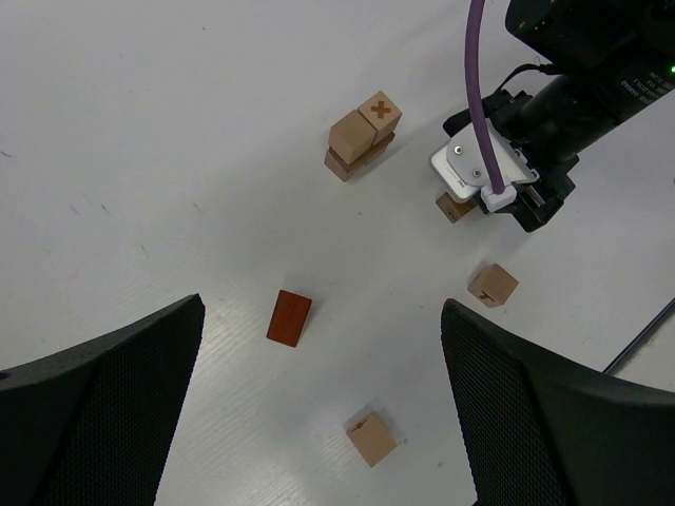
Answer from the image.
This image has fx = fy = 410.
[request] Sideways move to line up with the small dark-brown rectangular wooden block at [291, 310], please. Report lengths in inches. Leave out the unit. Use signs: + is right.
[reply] -1.4
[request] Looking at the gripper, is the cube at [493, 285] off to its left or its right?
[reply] right
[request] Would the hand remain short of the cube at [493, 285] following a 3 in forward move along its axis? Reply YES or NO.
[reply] YES
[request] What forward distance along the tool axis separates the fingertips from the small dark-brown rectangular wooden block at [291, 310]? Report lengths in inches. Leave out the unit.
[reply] 4.5
